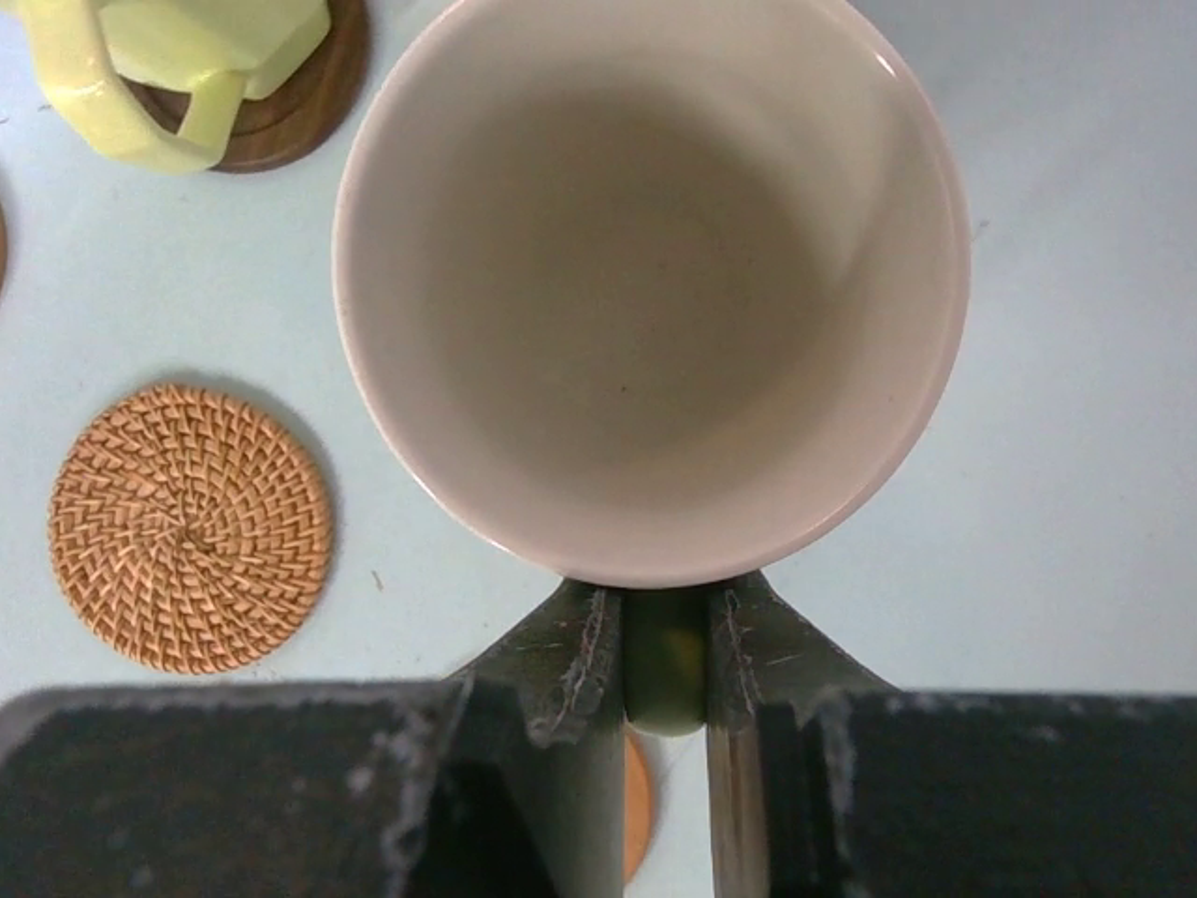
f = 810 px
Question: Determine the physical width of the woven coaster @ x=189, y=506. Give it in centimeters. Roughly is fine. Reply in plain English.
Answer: roughly 10 cm

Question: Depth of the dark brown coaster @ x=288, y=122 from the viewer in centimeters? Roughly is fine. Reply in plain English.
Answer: Close to 27 cm.

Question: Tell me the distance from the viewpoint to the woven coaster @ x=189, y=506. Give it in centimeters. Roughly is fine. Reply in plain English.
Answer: Maybe 27 cm.

